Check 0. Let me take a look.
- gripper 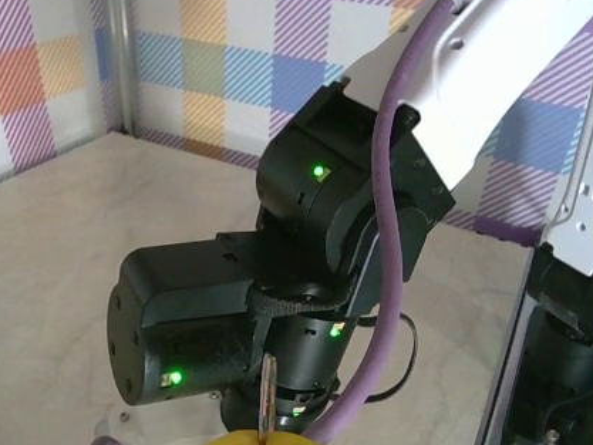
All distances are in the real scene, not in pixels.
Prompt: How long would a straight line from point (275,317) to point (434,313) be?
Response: It's about 15.0 inches.

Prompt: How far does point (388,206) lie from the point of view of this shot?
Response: Roughly 8.8 inches.

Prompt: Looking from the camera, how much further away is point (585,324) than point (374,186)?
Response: Roughly 8.6 inches farther from the camera.

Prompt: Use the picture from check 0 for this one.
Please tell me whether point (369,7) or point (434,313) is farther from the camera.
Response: I think point (369,7).

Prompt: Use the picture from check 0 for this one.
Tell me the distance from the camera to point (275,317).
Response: Roughly 10.4 inches.

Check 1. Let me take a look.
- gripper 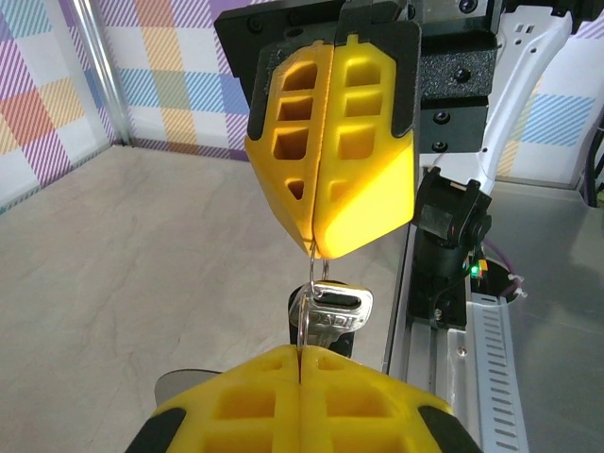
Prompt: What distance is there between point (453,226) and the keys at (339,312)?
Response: Looks like 13.4 inches.

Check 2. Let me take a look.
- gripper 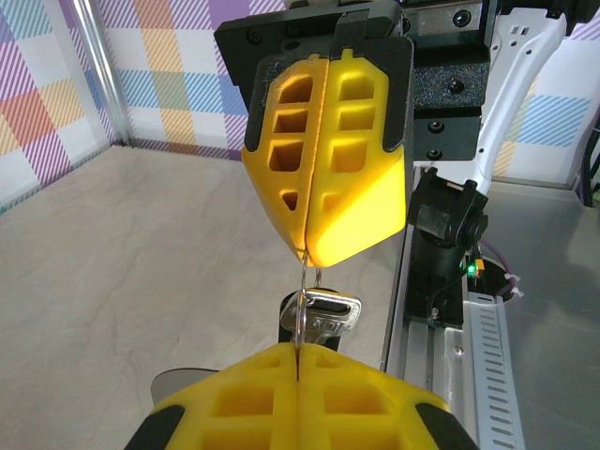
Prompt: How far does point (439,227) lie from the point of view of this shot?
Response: Maybe 16.8 inches.

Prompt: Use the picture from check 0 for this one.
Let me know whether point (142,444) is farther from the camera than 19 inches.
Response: No.

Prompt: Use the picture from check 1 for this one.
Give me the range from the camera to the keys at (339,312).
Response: It's about 4.5 inches away.

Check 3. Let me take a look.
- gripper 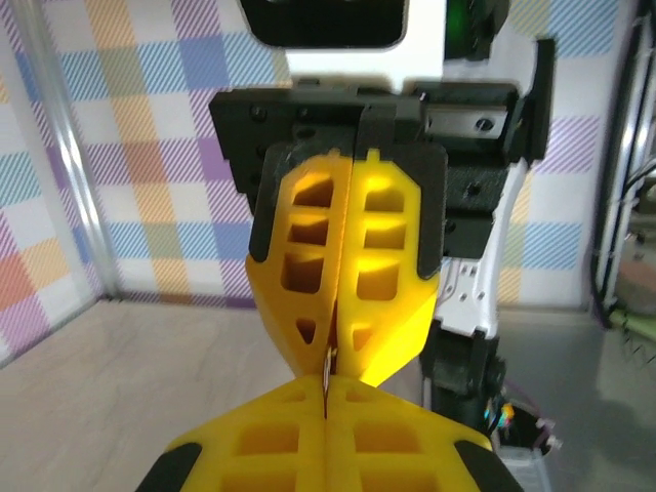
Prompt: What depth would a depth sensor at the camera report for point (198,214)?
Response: 33.8 inches or so.

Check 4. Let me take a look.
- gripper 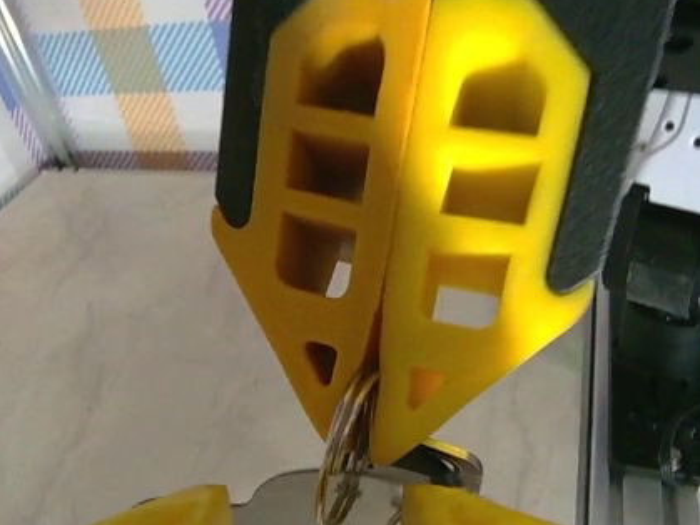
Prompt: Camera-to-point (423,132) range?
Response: About 3.2 inches from the camera.

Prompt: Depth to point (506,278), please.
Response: 3.2 inches, roughly.

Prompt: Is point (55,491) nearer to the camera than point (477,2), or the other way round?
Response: It's point (477,2).

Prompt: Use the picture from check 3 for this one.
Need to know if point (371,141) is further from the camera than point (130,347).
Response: No.

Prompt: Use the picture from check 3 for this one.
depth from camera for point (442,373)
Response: I'd say 17.3 inches.

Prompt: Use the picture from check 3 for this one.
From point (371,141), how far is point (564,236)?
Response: The distance is about 27.7 inches.

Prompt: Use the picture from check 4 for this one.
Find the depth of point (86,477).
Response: I'd estimate 18.7 inches.

